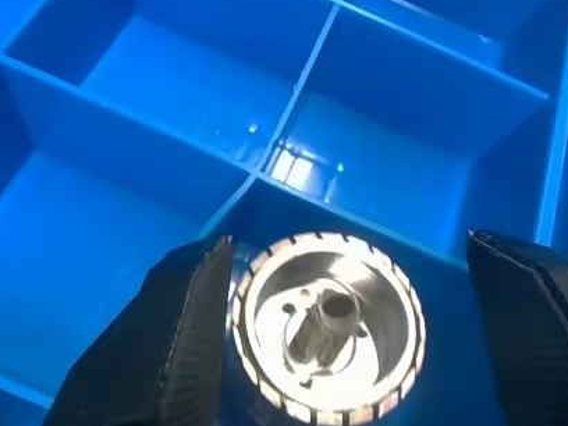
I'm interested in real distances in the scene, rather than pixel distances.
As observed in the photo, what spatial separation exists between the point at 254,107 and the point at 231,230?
0.051 meters

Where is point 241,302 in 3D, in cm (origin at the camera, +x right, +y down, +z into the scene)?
(-0.7, 1.6, 9.8)

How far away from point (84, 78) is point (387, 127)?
88mm

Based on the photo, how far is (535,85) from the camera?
0.151m

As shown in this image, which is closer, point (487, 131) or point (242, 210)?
point (242, 210)

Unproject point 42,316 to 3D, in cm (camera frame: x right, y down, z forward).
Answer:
(-5.3, 2.3, 12.1)

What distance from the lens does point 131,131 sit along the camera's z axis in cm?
11.5

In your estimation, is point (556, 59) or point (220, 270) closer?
point (220, 270)

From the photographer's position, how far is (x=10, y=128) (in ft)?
0.406

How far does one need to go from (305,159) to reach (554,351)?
0.310 feet

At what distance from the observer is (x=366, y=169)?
156mm

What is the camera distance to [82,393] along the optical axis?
6.4cm

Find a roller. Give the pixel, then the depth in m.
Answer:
(326, 332), 0.096 m

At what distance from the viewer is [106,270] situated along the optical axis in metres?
0.129

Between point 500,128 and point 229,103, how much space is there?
0.076 m

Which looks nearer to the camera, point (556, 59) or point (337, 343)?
point (337, 343)

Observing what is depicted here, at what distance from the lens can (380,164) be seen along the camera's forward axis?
0.157 meters

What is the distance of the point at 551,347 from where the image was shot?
0.071 meters
